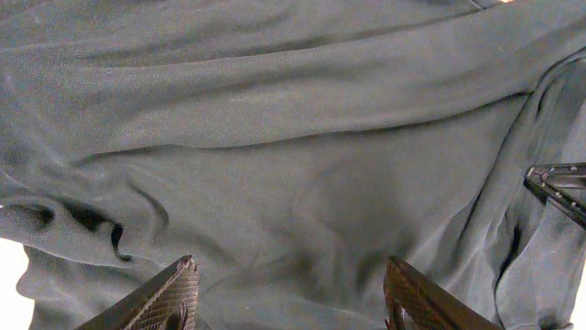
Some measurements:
The spot at pixel (510, 164) vs the spot at pixel (293, 172): is the first one nearer the camera? Answer yes or no.

No.

So how far away from us is the spot at pixel (503, 280) in this picture? A rough figure will do.

About 31 centimeters.

the spot at pixel (482, 65) vs the spot at pixel (228, 95), which is further away

The spot at pixel (482, 65).

Depth to the spot at pixel (113, 90), please. A rough figure will do.

About 21 centimeters.

Range to the spot at pixel (188, 65)? A rough figure will do.

About 22 centimeters.

